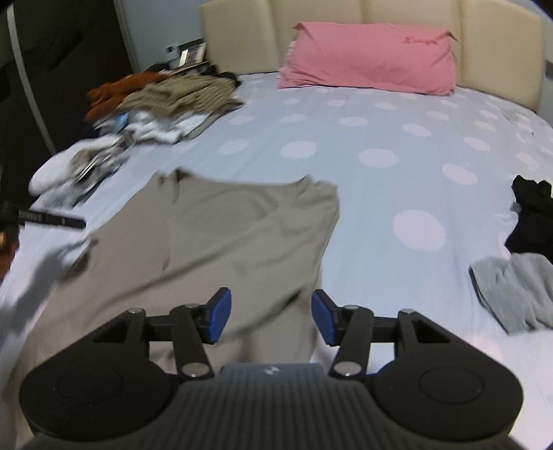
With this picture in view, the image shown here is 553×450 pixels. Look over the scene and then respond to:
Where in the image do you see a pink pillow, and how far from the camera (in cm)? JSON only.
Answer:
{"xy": [369, 62], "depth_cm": 76.1}

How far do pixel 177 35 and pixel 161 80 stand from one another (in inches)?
40.96

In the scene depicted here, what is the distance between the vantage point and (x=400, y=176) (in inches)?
13.96

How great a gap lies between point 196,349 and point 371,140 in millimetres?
493

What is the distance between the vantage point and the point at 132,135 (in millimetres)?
664

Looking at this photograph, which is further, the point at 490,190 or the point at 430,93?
the point at 430,93

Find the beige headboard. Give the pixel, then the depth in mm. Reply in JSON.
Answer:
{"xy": [345, 20], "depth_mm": 848}

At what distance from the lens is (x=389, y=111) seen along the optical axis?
1.860 ft

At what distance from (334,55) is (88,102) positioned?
1679 millimetres

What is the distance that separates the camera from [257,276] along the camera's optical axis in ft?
0.87

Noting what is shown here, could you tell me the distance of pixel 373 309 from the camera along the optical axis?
0.21 metres

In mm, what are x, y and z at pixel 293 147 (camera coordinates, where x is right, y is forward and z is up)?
(37, 471, 162)

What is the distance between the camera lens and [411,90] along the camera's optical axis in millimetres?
712

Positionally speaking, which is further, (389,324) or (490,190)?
(490,190)

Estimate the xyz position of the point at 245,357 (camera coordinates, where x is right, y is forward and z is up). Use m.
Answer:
(-0.025, 0.200, -0.105)

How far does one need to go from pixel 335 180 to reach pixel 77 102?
1945 millimetres

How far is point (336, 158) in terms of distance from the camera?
41.9 centimetres

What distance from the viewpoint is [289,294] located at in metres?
0.24

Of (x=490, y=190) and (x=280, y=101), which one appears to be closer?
(x=490, y=190)
